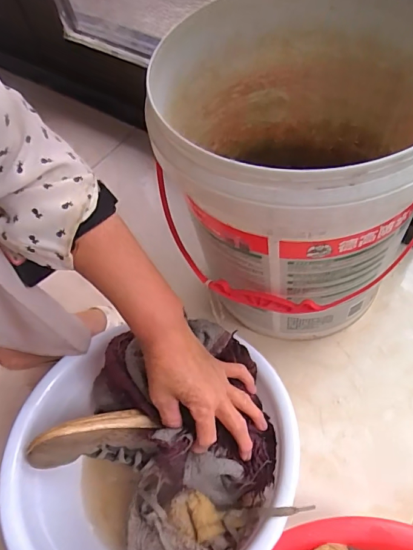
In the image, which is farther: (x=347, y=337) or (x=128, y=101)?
(x=128, y=101)

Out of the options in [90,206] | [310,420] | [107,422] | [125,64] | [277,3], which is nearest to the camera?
[90,206]

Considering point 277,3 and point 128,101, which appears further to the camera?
point 128,101

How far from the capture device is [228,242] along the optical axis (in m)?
0.446

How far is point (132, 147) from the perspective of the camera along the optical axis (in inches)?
36.19

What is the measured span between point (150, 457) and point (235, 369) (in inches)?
5.91

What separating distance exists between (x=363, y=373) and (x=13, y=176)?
486mm

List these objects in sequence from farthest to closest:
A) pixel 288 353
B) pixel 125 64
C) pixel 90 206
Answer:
pixel 125 64, pixel 288 353, pixel 90 206

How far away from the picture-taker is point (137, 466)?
1.543ft

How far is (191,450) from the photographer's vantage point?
0.417 metres

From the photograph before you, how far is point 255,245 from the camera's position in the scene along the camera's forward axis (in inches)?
16.73

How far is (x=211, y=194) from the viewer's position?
376mm

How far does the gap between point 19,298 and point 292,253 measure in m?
0.270

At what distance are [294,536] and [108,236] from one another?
0.327 m

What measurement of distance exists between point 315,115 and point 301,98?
0.034 m

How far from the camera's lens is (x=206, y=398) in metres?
0.396

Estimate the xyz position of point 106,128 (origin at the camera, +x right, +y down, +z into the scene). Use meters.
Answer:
(-0.211, -0.313, 0.952)

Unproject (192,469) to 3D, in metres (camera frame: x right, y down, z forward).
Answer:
(-0.014, 0.205, 0.417)

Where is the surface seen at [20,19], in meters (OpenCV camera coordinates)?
(-0.387, -0.537, 0.970)

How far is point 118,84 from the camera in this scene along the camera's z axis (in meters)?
0.930

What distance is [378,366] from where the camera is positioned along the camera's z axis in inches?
22.27

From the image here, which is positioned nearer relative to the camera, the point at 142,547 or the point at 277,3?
the point at 142,547

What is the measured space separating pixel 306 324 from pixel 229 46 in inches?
13.99
